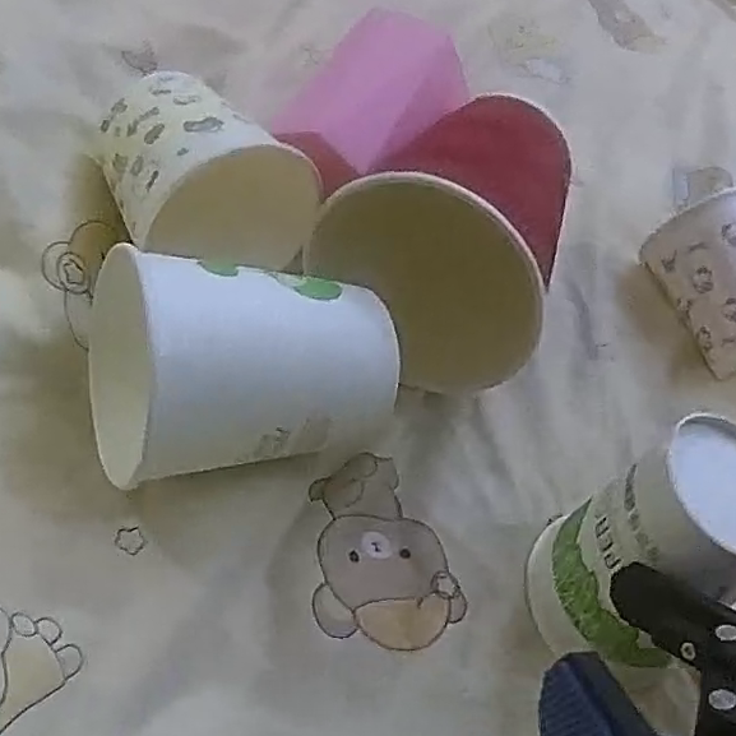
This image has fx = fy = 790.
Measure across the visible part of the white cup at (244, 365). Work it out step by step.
Real size ≈ 5.5 cm
Edges: (244, 267), (244, 462)
Apparent size = 462 - 267 = 195 px
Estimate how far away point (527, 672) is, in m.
0.233
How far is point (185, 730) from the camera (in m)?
0.209
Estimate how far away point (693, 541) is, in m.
0.188
